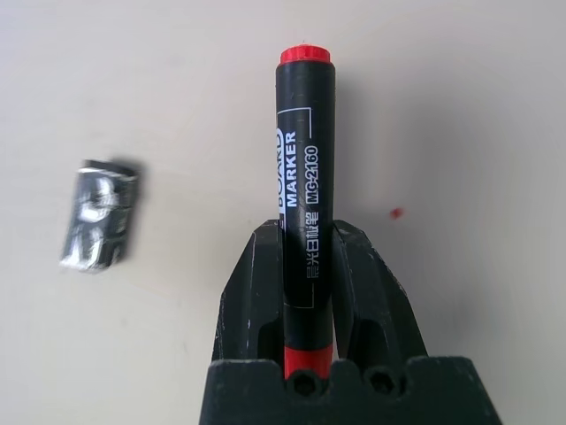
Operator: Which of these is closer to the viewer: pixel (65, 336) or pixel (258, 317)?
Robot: pixel (258, 317)
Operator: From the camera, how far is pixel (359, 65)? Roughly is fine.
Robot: 0.15 m
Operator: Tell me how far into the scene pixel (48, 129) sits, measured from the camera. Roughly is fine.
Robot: 0.15 m
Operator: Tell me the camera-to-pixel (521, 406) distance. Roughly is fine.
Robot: 0.15 m
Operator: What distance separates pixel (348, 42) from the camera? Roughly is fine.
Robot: 0.15 m
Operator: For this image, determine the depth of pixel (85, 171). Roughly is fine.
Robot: 0.14 m
